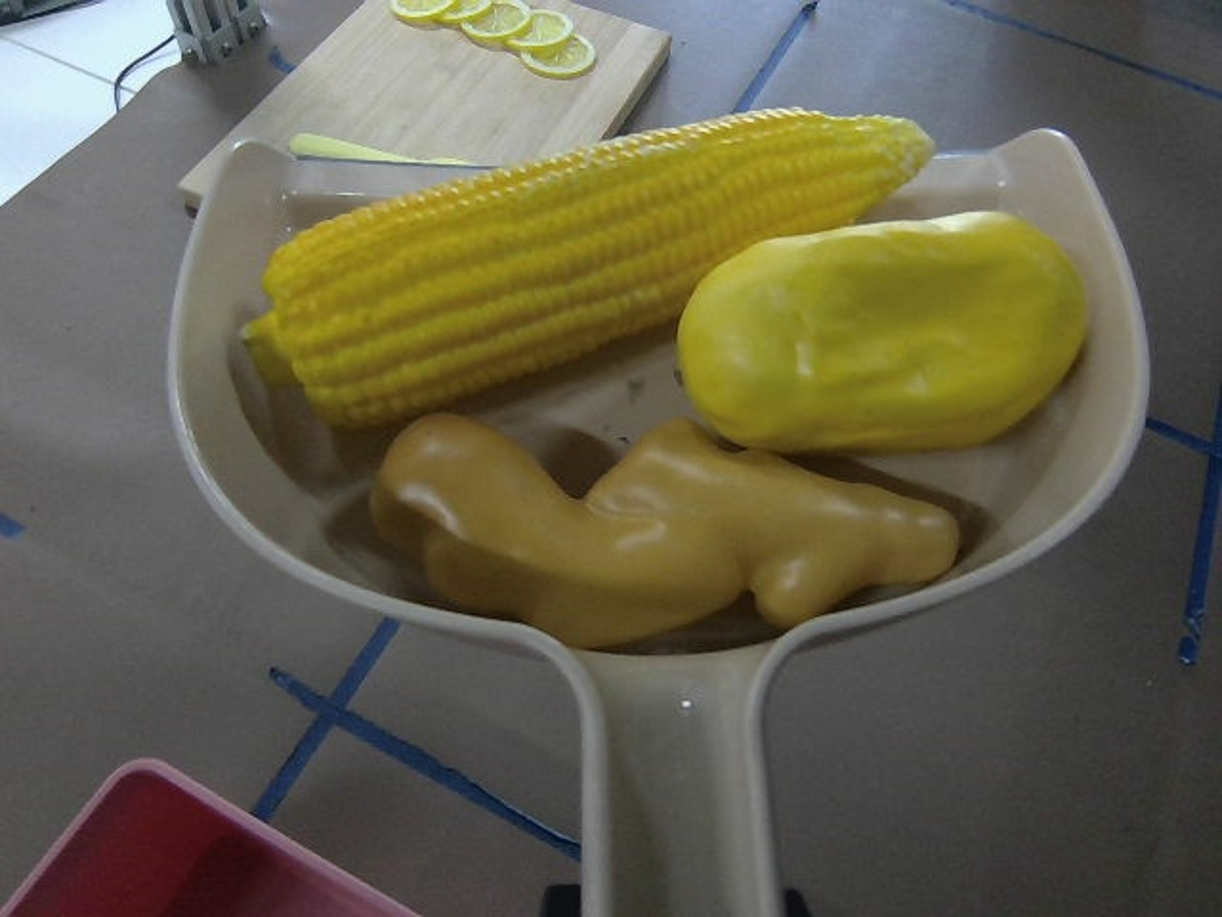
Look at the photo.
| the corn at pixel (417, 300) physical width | 4.4 centimetres. |
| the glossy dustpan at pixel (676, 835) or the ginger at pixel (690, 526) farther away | The ginger. |
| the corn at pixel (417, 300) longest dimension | 17.6 centimetres. |
